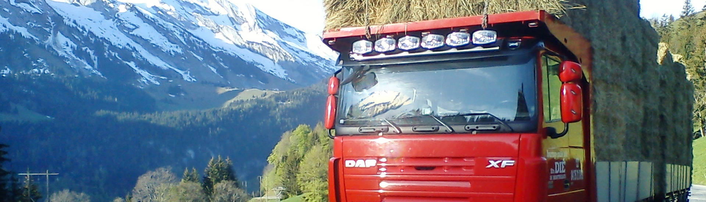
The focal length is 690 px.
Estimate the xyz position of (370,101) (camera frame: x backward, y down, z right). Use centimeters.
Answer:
(-727, 0, 19)

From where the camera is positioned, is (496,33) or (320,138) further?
(320,138)

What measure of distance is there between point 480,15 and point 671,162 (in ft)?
21.9

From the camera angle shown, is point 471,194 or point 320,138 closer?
point 471,194

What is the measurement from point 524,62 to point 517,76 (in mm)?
153

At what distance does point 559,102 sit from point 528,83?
1.22 feet

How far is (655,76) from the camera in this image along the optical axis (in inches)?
409

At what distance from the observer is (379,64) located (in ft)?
24.0

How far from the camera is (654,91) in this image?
10.3 meters

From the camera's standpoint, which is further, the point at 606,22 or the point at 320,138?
the point at 320,138

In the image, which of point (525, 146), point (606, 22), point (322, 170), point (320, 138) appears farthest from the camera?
point (320, 138)

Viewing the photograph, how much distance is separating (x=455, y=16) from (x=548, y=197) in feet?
6.75

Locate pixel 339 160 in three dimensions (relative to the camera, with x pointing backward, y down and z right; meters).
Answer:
(-7.49, 0.64, -0.15)

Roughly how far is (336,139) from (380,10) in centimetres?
154

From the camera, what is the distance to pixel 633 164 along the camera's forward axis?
357 inches

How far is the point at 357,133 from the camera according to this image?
7293 mm

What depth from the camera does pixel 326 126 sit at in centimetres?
751

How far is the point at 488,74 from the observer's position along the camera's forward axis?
6738 millimetres

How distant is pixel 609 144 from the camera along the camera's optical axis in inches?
317

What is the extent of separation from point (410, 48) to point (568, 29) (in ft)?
5.38

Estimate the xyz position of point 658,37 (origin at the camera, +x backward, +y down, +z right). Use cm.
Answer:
(-1074, -99, 474)

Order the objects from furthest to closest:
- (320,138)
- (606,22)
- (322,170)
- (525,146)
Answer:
1. (320,138)
2. (322,170)
3. (606,22)
4. (525,146)

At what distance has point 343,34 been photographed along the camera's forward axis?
299 inches
